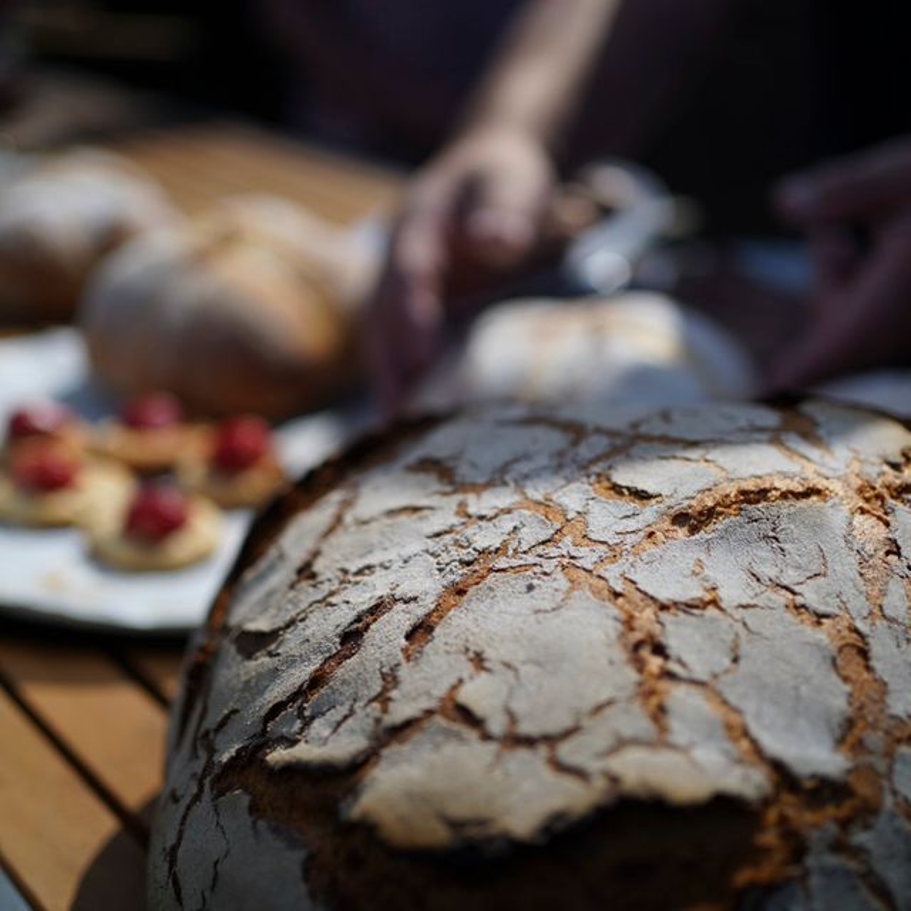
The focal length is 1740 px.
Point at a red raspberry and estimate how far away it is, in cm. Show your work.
Position in the image: (44, 469)
Edge pixels: (10, 470), (79, 467)
Apparent size = √((79 − 10)² + (470 − 467)²) = 69 px
Real size ≈ 2.3 cm
Depth = focal length × real size / apparent size = 1740 × 2.3 / 69 = 58.0 cm
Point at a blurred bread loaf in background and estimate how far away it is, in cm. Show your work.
Position in the image: (231, 309)
Edge pixels: (83, 326), (362, 292)
Apparent size = √((362 − 83)² + (326 − 292)²) = 281 px
Real size ≈ 10.7 cm
Depth = focal length × real size / apparent size = 1740 × 10.7 / 281 = 66.3 cm
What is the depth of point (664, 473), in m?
0.411
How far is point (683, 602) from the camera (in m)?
0.386
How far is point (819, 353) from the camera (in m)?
0.587
